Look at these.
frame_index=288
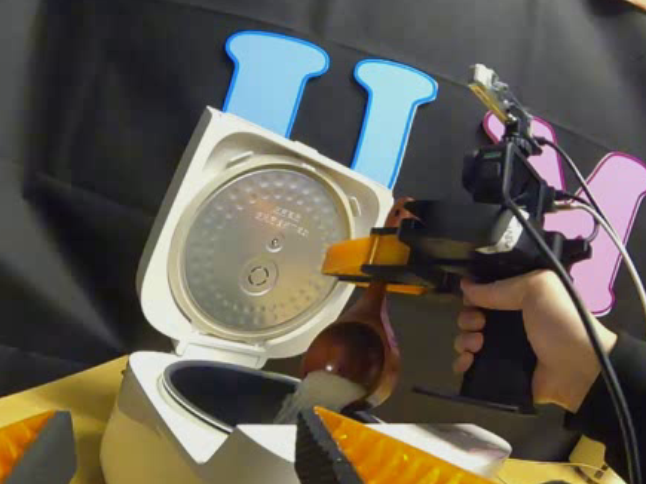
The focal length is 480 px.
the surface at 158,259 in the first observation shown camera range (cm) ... 39
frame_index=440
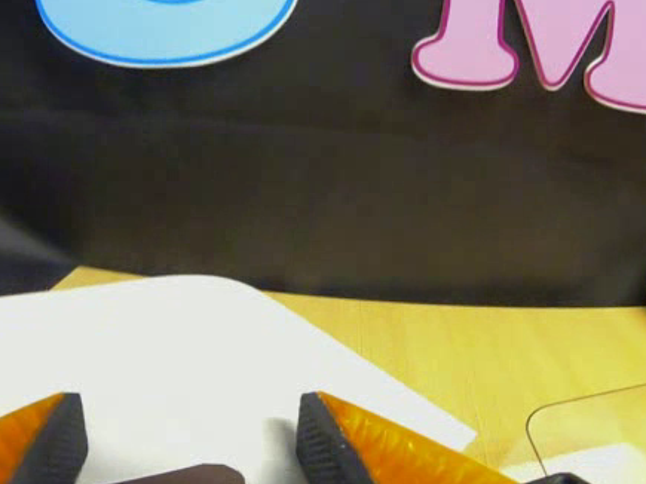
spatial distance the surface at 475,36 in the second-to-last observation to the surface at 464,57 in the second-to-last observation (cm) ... 5
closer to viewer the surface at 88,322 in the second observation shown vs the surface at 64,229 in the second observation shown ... surface at 88,322 in the second observation shown
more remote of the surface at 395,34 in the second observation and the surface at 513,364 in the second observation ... surface at 513,364 in the second observation
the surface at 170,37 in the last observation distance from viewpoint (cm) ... 39
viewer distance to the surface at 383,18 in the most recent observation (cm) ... 40
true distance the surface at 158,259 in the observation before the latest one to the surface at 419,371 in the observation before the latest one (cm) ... 53
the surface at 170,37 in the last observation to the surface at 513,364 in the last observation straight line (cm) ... 56
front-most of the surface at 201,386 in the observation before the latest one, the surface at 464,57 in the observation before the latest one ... surface at 201,386 in the observation before the latest one
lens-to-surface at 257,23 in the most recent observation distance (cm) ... 39
